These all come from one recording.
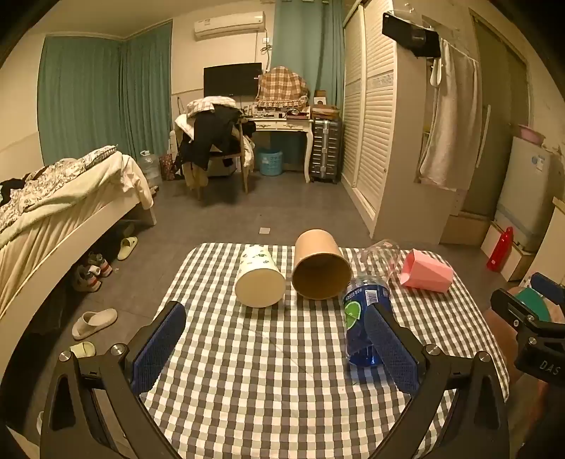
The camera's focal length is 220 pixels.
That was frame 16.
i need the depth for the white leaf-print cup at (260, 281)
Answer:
about 11.5 in
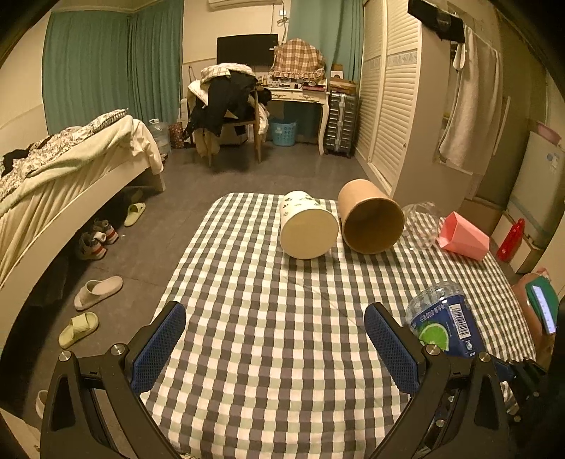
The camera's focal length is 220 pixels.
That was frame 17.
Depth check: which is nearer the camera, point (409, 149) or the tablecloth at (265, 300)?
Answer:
the tablecloth at (265, 300)
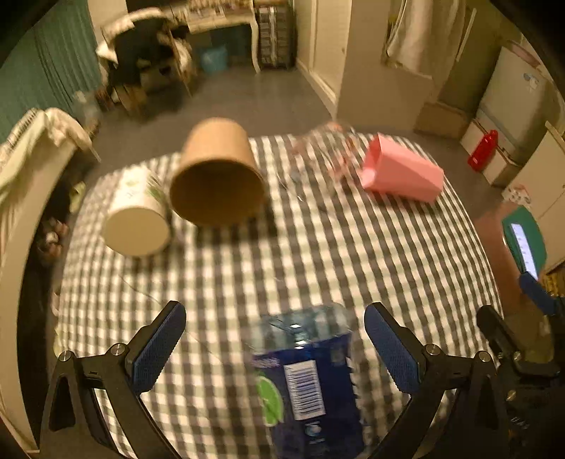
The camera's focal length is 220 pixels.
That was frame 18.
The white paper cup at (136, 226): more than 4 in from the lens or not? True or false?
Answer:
true
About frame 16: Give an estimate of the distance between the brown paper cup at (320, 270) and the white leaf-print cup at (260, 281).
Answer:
about 4.9 in
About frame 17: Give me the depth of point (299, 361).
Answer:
about 6.9 in
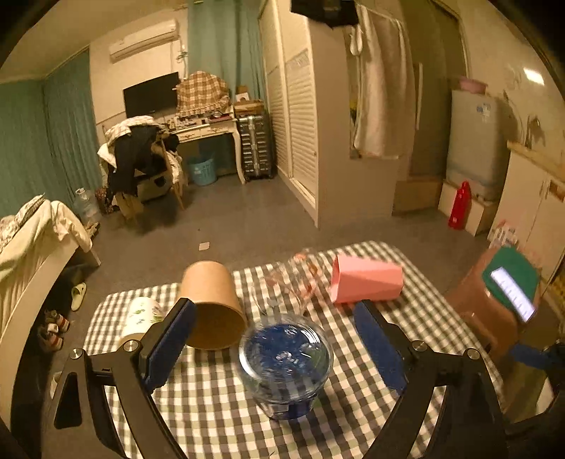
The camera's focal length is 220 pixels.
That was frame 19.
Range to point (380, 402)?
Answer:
about 6.5 in
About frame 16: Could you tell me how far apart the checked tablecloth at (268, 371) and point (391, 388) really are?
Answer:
about 6.2 in
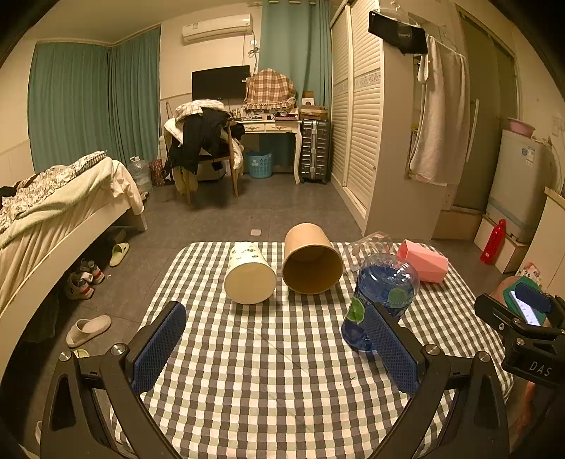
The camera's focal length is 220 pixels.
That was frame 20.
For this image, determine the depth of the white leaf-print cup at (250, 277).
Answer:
about 11.2 in
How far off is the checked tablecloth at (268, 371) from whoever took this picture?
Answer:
about 8.5 in
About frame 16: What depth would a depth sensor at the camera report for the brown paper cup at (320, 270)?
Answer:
about 14.4 in
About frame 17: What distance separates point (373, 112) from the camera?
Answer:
about 63.6 in
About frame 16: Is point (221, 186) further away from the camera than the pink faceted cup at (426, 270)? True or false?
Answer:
true
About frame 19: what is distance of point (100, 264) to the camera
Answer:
about 50.0 in
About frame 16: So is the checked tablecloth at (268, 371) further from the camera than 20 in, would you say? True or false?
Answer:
false
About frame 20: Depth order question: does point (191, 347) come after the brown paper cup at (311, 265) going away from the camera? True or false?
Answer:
false
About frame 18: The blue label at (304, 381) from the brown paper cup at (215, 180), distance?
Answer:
about 8.5 in
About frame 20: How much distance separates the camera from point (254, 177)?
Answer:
about 100.5 in
